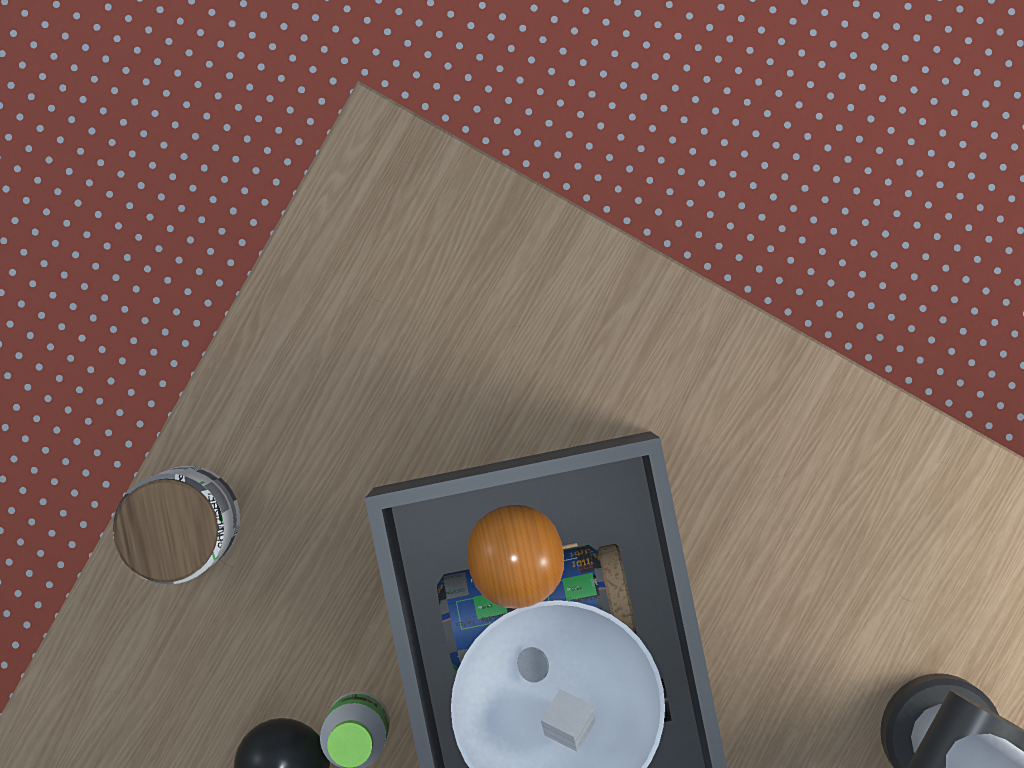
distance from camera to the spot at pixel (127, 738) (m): 1.9
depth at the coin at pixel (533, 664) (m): 1.8
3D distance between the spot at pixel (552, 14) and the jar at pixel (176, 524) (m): 1.1
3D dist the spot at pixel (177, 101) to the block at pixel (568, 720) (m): 1.1
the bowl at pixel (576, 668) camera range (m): 1.8
